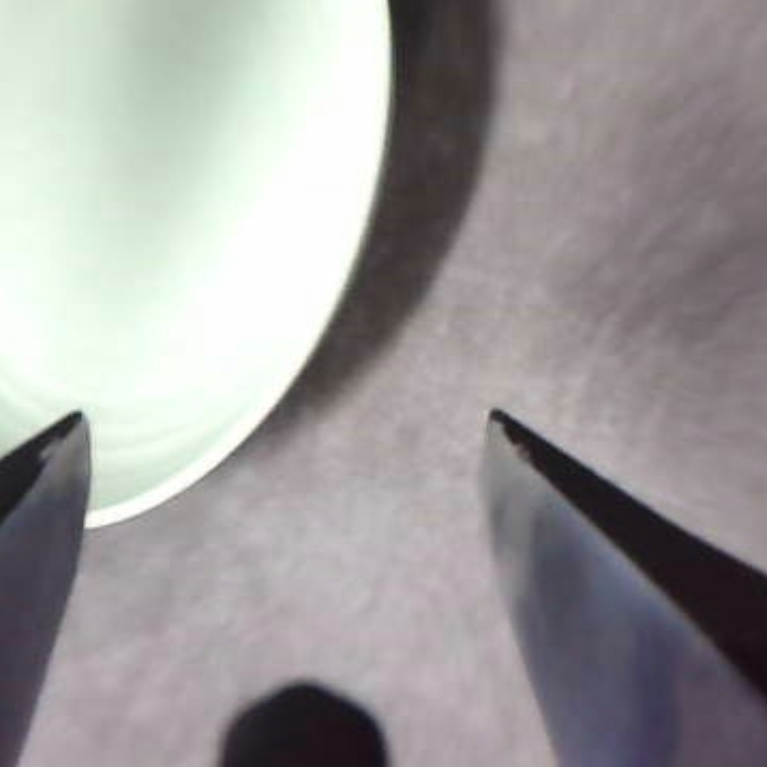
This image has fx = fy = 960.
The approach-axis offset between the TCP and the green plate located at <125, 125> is 0.147 meters.
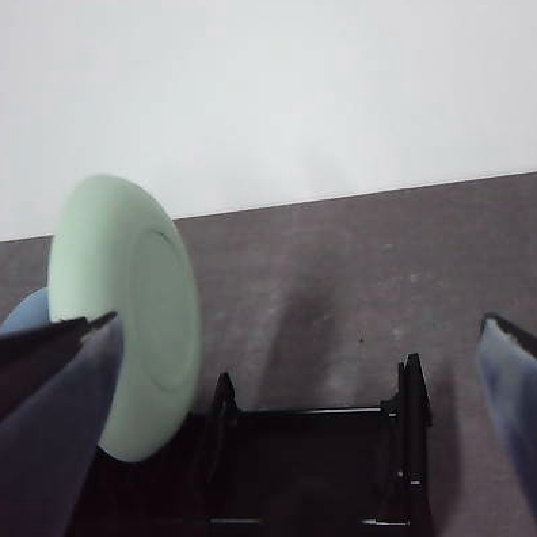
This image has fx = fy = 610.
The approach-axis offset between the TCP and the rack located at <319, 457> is 0.300 meters.
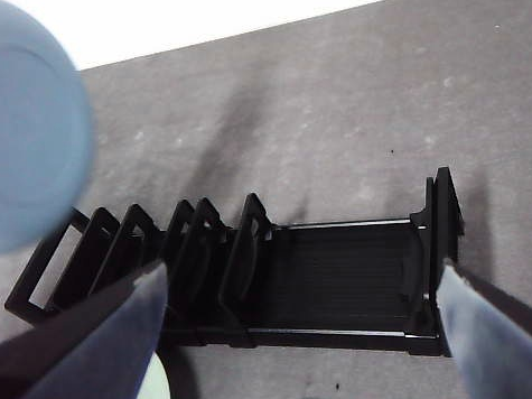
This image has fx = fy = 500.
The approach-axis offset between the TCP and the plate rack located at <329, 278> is 0.267 meters.
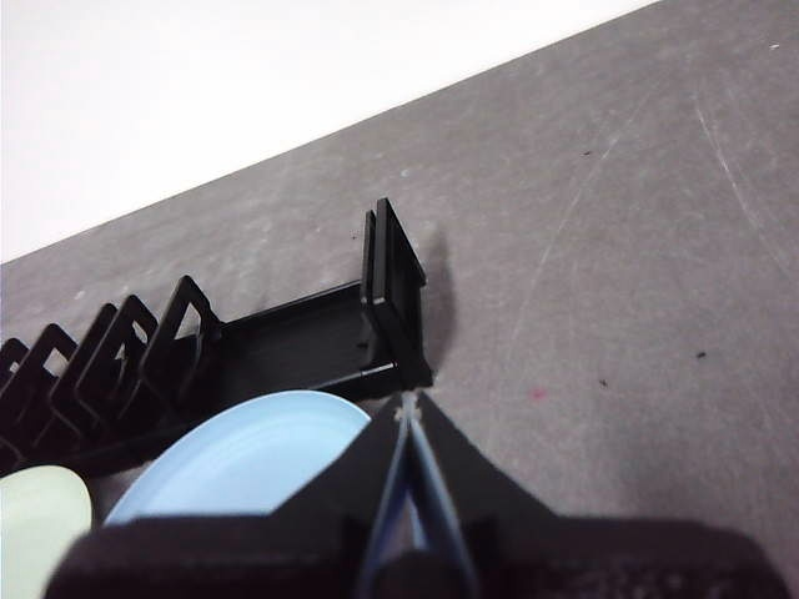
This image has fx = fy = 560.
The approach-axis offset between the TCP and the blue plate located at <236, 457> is 0.199 meters.
